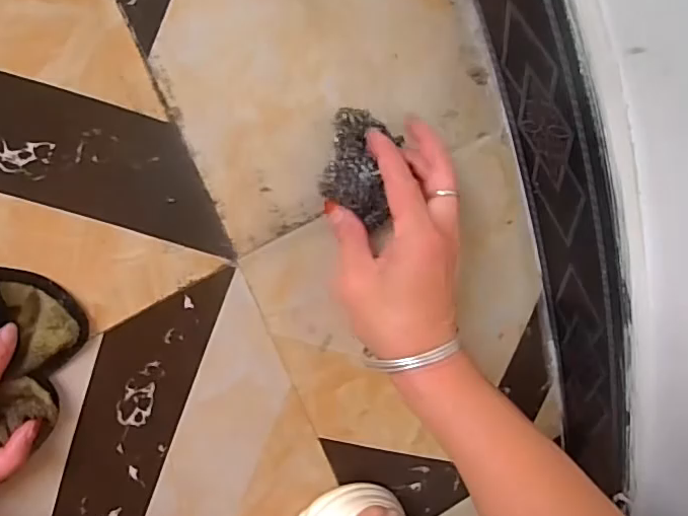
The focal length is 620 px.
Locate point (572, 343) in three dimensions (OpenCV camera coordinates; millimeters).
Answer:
(194, 66, 496)

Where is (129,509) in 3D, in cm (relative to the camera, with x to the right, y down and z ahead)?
(-14.8, 17.5, 39.1)

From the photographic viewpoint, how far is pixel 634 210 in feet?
1.212

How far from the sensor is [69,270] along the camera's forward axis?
33.7 cm

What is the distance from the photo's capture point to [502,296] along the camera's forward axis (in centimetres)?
48.2

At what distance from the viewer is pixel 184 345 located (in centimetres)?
38.1

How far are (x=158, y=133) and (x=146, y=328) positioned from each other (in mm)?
120

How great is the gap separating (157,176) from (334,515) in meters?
0.274

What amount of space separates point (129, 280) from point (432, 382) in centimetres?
18.7

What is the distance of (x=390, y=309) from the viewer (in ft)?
1.115

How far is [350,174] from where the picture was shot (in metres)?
0.368

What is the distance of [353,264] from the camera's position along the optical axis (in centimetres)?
35.9

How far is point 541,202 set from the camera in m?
0.452

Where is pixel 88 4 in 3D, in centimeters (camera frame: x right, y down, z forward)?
(-13.4, -14.5, 30.5)

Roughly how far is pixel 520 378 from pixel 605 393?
0.078 m

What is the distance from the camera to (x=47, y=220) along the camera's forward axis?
0.326 metres

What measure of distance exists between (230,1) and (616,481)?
1.614 feet
